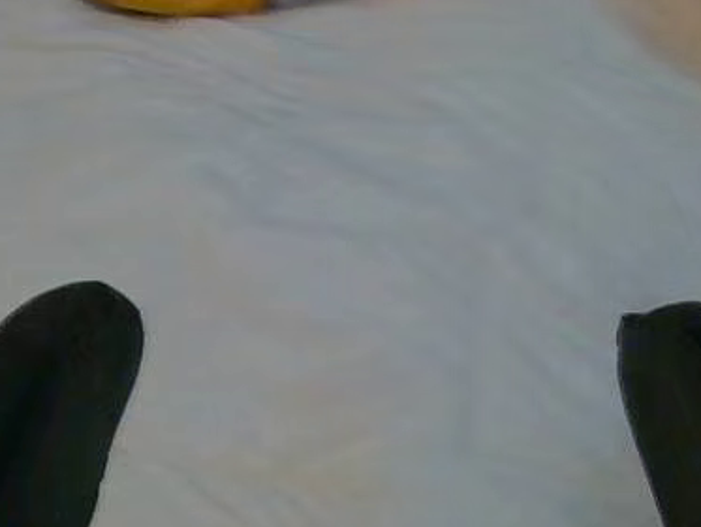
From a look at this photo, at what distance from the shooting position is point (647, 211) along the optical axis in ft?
1.04

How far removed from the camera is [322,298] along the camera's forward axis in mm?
293

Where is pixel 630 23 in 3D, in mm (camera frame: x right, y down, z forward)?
(146, -125, 407)

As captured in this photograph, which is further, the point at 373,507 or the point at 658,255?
the point at 658,255

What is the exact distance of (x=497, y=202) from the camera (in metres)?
0.32

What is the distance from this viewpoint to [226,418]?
25.9cm

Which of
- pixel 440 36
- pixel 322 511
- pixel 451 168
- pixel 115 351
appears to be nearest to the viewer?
pixel 115 351

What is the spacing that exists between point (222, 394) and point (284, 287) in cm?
5.2

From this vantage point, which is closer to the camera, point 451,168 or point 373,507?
point 373,507

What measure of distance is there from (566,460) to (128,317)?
0.19 m

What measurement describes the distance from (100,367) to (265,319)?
0.658 feet

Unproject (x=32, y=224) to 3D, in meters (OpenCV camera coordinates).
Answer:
(-0.138, -0.017, 0.327)

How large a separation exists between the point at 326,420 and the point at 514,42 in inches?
9.42

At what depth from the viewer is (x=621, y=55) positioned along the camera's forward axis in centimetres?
38.9

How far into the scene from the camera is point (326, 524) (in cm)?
23.5

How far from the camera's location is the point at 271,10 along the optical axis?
0.44 m

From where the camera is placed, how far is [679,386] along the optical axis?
0.289ft

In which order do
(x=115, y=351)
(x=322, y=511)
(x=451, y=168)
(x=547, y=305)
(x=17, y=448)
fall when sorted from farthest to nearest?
(x=451, y=168)
(x=547, y=305)
(x=322, y=511)
(x=115, y=351)
(x=17, y=448)

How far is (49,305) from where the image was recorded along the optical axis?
0.297ft

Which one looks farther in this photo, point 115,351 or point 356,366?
point 356,366

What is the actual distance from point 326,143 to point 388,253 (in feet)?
0.24

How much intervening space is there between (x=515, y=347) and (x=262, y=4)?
261mm

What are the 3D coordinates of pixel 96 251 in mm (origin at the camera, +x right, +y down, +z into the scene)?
(-106, -5, 314)
